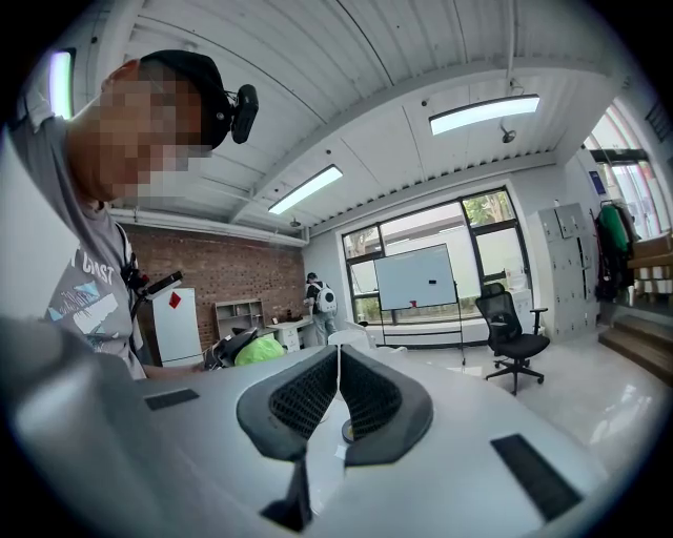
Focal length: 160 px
- Work out how far point 440,323 is from the camera's viewpoint. (in metres) Just the number.
= 2.57
- Say how far point 437,247 is from point 297,285. (in metres) Just the number.
= 3.12
- What is the distance between the camera and point 260,255 in metres? Just the number.
= 3.15
- Which is the far one, point 211,209 or point 297,285?
= point 297,285
- How far is point 256,296 from me, looking through this camera in metres? Just the number.
= 2.90
